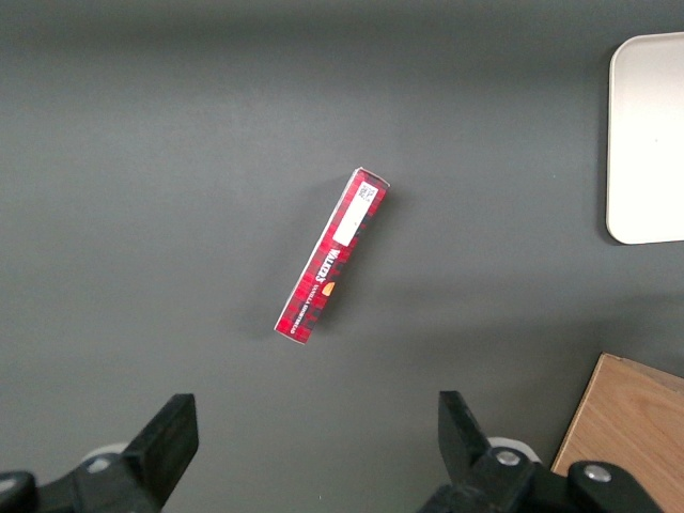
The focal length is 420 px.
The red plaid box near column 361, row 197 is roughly 4.1 centimetres across.
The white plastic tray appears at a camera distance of 55.2 centimetres.
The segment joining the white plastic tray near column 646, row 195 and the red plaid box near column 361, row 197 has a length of 39.6 centimetres.
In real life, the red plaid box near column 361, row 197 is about 21.5 centimetres long.
